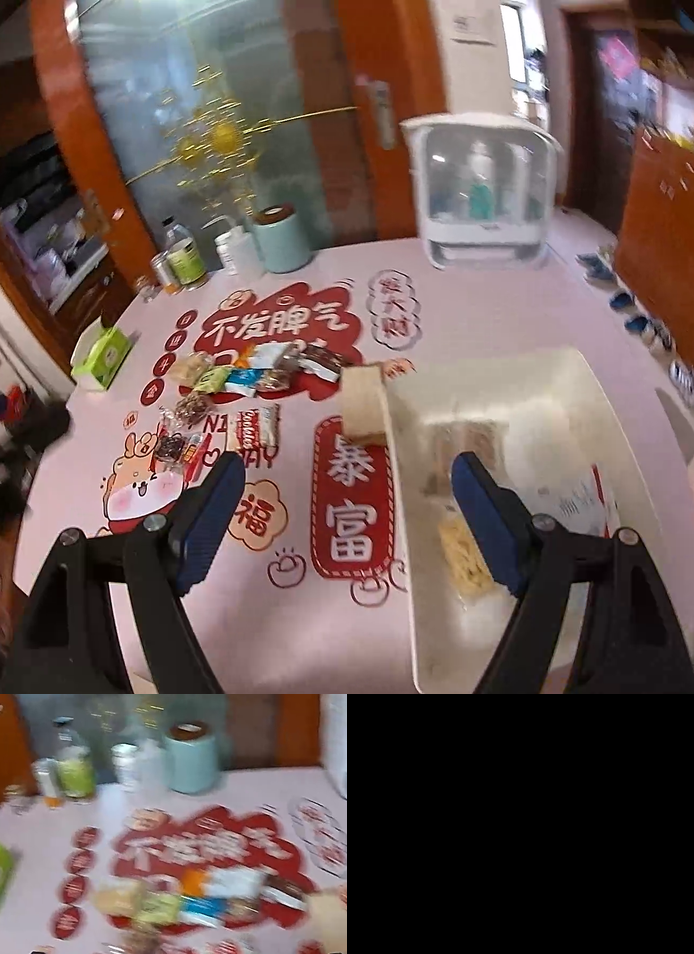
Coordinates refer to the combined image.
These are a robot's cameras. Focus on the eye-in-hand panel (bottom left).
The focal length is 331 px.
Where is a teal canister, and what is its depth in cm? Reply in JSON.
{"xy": [193, 759], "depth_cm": 64.0}
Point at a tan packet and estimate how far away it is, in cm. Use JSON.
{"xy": [118, 897], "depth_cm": 46.5}
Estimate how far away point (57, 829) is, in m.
0.663
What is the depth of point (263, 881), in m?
0.485
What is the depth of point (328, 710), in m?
0.605
